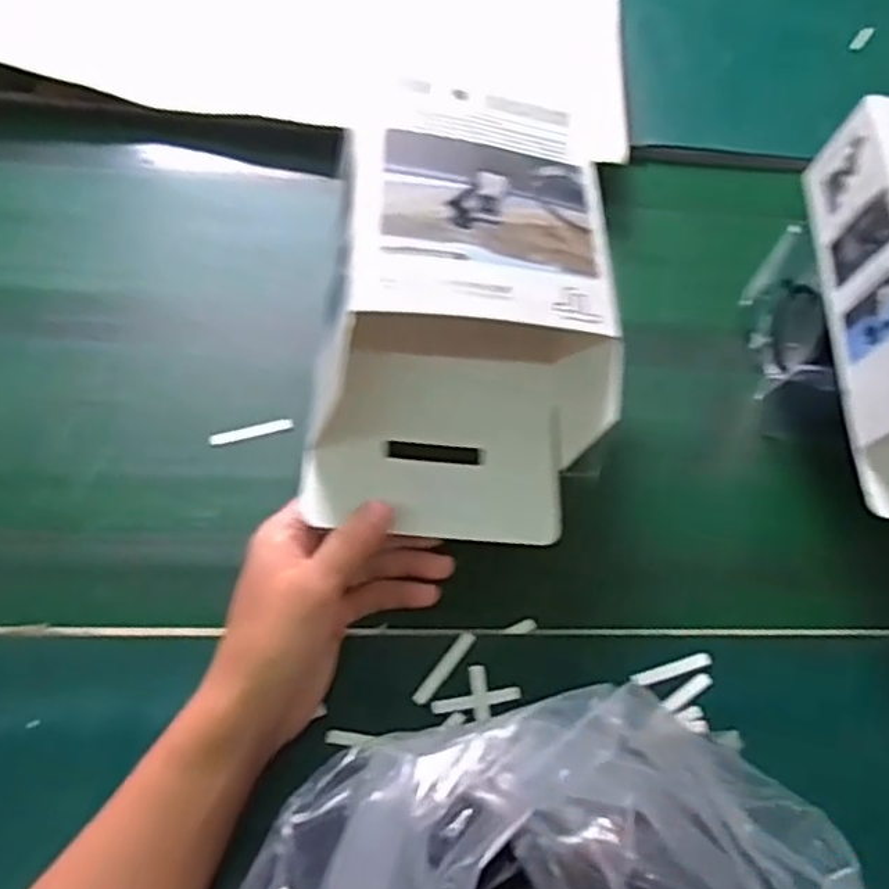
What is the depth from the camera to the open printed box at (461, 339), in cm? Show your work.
Opposite edges: (461, 85), (461, 542)
Actual size across the view ≈ 24.3 cm
Size in pixels = 542 - 85 = 457 px
Focal length ≈ 820 px
Depth = focal length * actual size / size in pixels = 820 * 24.3 / 457 = 43.6 cm
